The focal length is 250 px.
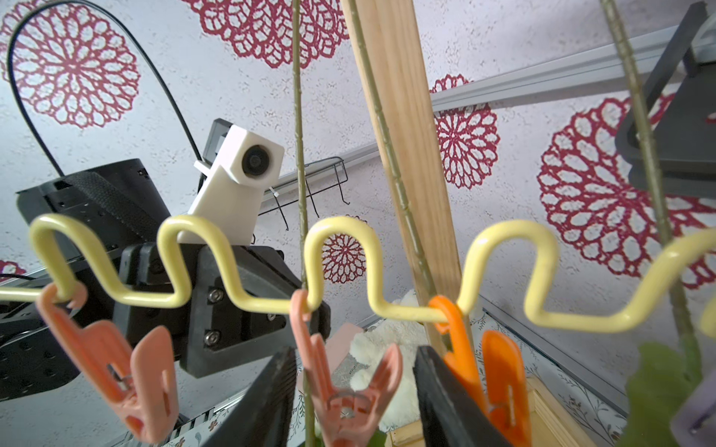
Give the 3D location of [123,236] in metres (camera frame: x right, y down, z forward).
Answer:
(-0.152, 0.011, 0.164)

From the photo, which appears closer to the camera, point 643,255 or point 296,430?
point 643,255

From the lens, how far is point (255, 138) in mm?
148

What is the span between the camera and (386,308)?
81 millimetres

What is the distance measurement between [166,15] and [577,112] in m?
0.623

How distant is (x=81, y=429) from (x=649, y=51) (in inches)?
40.47

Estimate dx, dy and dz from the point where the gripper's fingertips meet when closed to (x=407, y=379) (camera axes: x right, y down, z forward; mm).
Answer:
(76, 169, 272)

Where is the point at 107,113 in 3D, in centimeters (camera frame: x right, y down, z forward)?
(-41.6, -16.4, 41.8)

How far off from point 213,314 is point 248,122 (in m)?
0.443

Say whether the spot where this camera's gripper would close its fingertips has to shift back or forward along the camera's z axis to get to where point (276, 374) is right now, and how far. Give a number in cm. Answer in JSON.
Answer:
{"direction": "back", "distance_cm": 2.0}

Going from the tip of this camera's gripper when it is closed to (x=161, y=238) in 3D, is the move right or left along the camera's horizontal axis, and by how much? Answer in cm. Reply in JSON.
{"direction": "left", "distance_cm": 6.7}

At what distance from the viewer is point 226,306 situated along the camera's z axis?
0.137 meters

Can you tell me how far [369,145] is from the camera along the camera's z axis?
1.839 ft

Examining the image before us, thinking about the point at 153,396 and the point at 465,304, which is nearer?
the point at 465,304

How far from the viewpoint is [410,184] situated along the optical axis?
0.705 ft

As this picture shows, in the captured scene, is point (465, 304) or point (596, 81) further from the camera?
point (596, 81)

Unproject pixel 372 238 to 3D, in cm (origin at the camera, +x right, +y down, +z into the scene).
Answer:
(0.5, 0.5, 7.2)

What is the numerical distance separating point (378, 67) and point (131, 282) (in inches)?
7.77

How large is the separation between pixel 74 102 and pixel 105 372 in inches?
20.37

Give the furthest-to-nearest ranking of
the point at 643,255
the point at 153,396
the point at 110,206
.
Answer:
the point at 643,255 > the point at 110,206 > the point at 153,396

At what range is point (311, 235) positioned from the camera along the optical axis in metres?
0.072

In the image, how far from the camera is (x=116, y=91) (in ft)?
1.361

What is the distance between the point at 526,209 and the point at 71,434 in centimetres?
97.3

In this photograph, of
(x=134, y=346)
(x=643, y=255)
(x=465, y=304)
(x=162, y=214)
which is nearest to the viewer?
(x=465, y=304)

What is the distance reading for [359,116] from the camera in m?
0.563

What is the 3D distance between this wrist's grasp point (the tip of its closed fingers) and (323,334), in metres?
0.030

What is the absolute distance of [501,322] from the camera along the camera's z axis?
1.726ft
